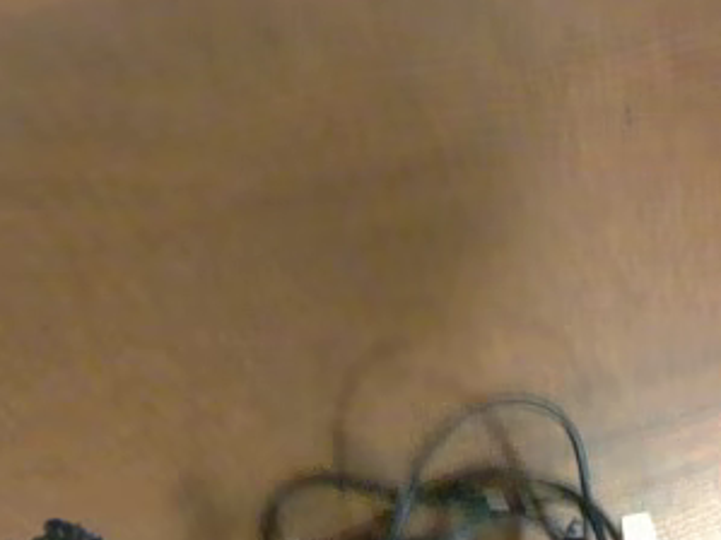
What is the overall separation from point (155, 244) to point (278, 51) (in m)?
0.109

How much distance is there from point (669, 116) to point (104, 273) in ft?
0.929

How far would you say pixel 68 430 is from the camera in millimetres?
301

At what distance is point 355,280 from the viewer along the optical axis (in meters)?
0.342

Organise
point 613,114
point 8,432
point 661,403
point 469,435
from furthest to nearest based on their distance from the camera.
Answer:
point 613,114, point 661,403, point 469,435, point 8,432

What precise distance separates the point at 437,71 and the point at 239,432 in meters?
0.194

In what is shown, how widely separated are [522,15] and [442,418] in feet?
0.679

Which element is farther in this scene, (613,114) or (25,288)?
(613,114)

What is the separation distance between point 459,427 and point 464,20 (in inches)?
7.83

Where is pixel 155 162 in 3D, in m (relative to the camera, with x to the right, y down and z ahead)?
(-0.089, -0.046, 0.339)

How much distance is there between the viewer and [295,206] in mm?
346

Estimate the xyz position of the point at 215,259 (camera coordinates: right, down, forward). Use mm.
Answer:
(-62, -4, 332)

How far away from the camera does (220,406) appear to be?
1.036ft

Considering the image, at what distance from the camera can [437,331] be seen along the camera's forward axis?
0.343 meters

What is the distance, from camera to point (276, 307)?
13.06 inches

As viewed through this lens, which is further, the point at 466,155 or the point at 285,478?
the point at 466,155

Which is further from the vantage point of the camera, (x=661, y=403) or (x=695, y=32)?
(x=695, y=32)

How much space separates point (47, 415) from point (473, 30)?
0.871ft

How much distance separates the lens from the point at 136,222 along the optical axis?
1.081 ft

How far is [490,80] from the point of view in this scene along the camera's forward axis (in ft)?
1.261

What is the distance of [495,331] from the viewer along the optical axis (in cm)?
34.9

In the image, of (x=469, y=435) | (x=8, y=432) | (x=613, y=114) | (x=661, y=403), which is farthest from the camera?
(x=613, y=114)

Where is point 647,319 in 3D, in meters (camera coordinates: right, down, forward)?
(0.133, 0.023, 0.366)
